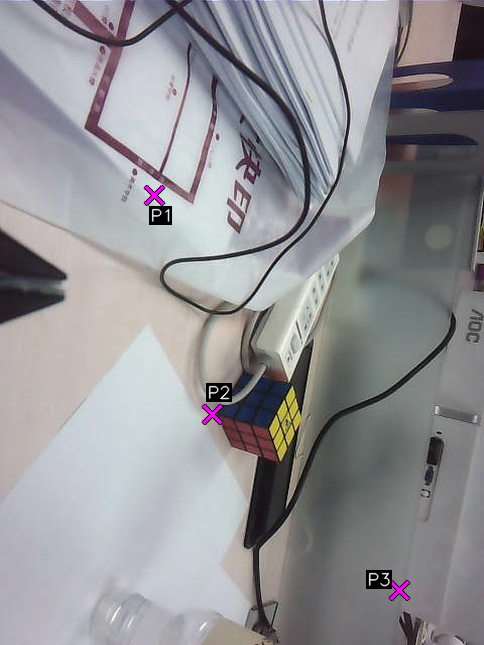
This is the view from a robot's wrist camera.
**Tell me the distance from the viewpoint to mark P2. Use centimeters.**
44.3 cm.

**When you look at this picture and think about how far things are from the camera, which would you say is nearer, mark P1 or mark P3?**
Mark P1.

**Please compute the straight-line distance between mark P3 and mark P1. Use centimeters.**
58.1 cm.

